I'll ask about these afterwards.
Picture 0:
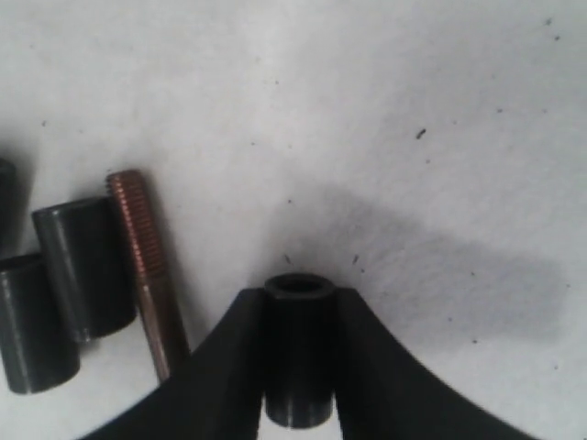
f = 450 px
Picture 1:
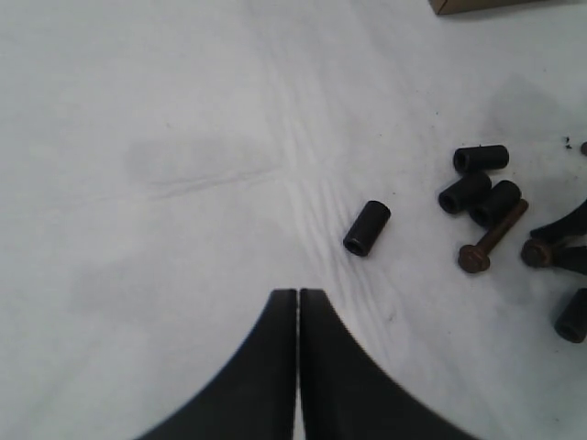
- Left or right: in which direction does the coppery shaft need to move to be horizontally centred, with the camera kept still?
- left
